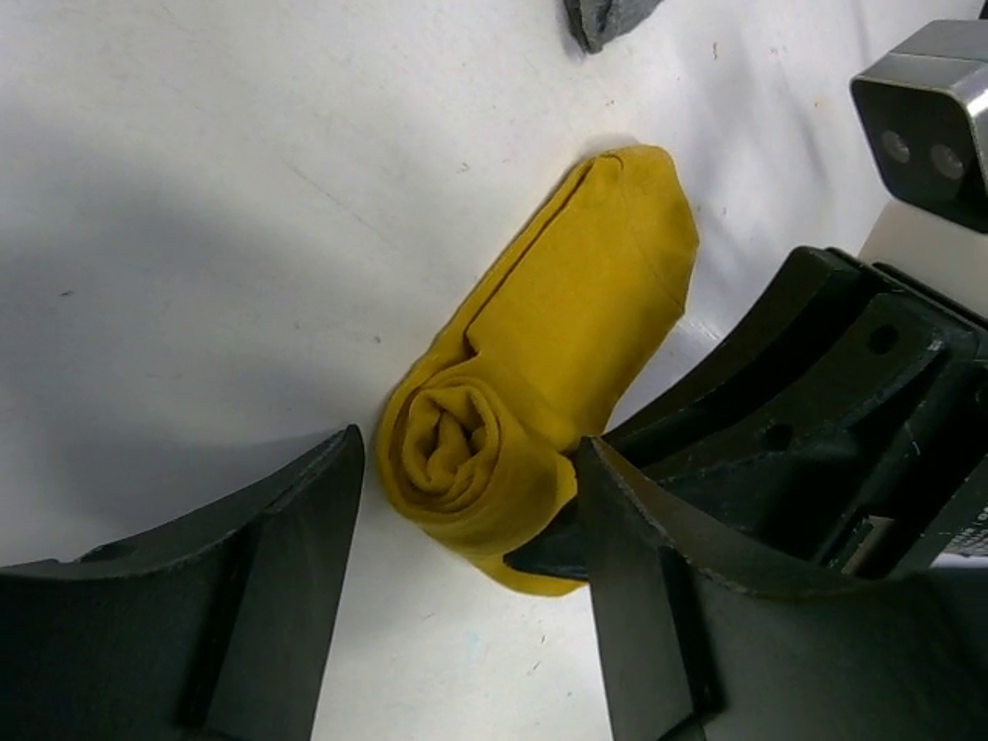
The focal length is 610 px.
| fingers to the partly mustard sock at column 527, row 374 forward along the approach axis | 0.03 meters |
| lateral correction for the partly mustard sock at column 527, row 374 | right |
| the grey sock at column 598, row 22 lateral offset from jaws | right by 0.03 meters |
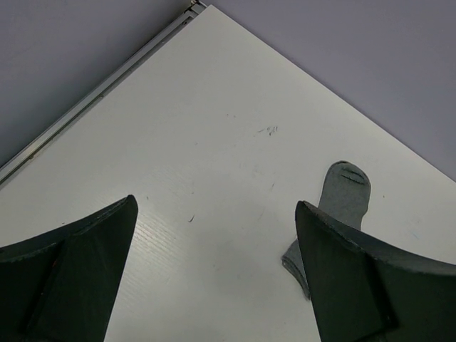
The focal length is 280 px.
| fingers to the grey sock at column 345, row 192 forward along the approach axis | 0.20 meters |
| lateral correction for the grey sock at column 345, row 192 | right |
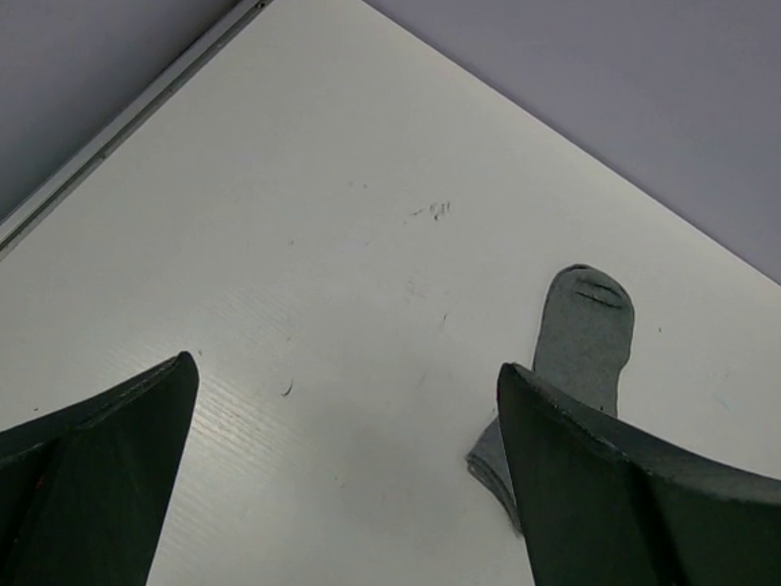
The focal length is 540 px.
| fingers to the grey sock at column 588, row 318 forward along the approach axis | 0.22 meters |
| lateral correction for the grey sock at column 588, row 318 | right |
